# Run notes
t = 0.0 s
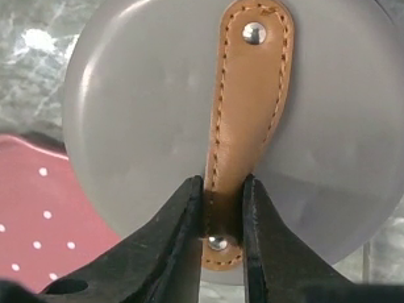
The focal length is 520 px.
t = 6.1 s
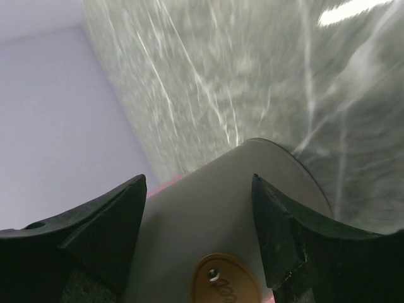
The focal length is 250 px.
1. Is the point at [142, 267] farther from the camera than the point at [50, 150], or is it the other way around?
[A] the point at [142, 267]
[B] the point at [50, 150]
[B] the point at [50, 150]
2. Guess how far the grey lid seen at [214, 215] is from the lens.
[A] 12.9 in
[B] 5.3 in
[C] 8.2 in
[B] 5.3 in
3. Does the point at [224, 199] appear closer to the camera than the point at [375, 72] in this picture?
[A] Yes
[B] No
[B] No
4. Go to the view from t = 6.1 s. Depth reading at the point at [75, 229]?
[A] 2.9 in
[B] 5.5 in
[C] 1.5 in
[A] 2.9 in
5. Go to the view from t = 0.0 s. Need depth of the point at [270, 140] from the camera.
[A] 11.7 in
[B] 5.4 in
[B] 5.4 in
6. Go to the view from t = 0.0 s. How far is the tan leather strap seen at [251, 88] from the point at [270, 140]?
0.6 in
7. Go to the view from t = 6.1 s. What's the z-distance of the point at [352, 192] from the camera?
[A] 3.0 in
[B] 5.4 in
[B] 5.4 in
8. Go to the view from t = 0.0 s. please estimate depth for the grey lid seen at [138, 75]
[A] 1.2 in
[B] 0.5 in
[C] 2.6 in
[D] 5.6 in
[D] 5.6 in
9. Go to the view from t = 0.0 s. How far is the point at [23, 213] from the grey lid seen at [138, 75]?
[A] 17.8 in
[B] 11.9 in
[B] 11.9 in
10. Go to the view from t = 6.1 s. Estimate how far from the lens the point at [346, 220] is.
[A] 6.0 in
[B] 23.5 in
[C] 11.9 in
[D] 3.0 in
[A] 6.0 in
